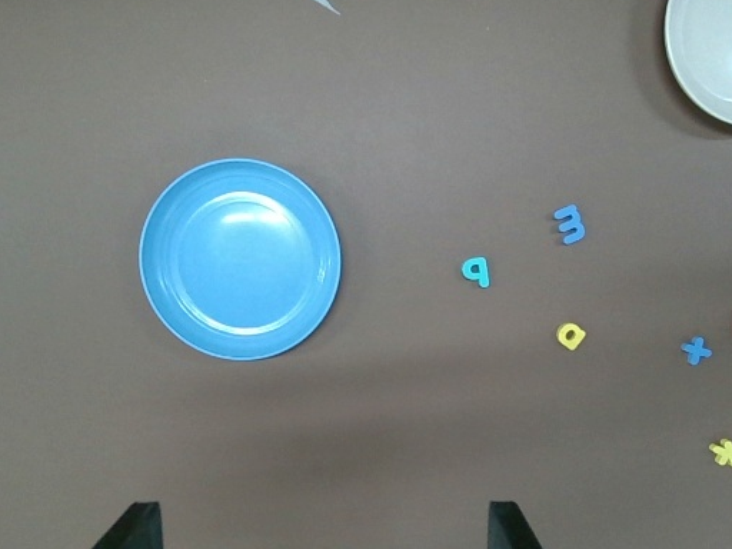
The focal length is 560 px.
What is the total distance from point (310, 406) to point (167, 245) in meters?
0.22

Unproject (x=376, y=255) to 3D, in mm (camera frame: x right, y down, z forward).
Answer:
(11, -19, 570)

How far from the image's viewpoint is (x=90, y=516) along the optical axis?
1.887ft

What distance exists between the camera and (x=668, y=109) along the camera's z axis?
570 mm

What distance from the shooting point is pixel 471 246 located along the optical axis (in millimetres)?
572

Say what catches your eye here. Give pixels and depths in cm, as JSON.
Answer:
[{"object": "blue plate", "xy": [240, 259], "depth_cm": 55.8}]

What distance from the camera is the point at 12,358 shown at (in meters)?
0.56

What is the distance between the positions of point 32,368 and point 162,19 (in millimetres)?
378

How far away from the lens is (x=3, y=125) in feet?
1.82

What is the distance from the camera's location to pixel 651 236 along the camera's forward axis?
576mm

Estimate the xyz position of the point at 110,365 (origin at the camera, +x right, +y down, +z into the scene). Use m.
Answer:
(-0.266, 0.095, 0.568)

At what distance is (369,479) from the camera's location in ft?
1.91

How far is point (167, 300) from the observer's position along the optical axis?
550mm

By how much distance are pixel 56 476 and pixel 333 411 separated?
0.999 ft

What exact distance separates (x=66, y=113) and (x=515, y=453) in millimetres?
578
